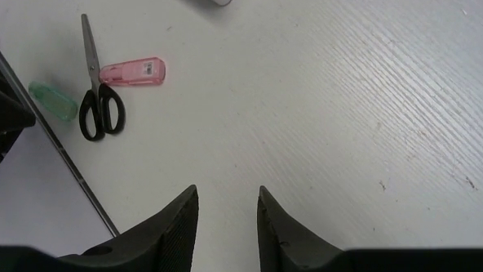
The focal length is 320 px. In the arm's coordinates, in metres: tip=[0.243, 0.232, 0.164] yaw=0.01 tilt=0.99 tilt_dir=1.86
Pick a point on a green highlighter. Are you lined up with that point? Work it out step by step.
Green highlighter: at (56, 101)
Where the gripper would land if lowered vertically: (298, 183)
Gap right in the image ≈ -0.299 m
Gap up in the image ≈ 0.094 m
Image right, in the arm's axes = (cos(yaw), sin(yaw)) = (cos(0.01), sin(0.01)) = (1.000, 0.010)
Image up, in the arm's axes = (-sin(yaw), cos(yaw)) = (-0.010, 1.000)
Move = gap right × image right + gap up × image up = -0.299 × (1.000, 0.010) + 0.094 × (-0.010, 1.000) = (-0.300, 0.091) m
New position = tip + move = (0.243, 0.232) + (-0.300, 0.091) = (-0.057, 0.323) m
Distance to move = √((-0.300)² + 0.091²) = 0.313 m
Lined up (within 0.02 m)? 0.313 ≥ 0.02, so no
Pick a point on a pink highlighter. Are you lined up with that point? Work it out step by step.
Pink highlighter: at (144, 71)
Where the gripper would land if lowered vertically: (298, 183)
Gap right in the image ≈ -0.161 m
Gap up in the image ≈ 0.115 m
Image right, in the arm's axes = (cos(yaw), sin(yaw)) = (cos(0.01), sin(0.01)) = (1.000, 0.010)
Image up, in the arm's axes = (-sin(yaw), cos(yaw)) = (-0.010, 1.000)
Move = gap right × image right + gap up × image up = -0.161 × (1.000, 0.010) + 0.115 × (-0.010, 1.000) = (-0.162, 0.113) m
New position = tip + move = (0.243, 0.232) + (-0.162, 0.113) = (0.081, 0.345) m
Distance to move = √((-0.162)² + 0.113²) = 0.198 m
Lined up (within 0.02 m)? 0.198 ≥ 0.02, so no
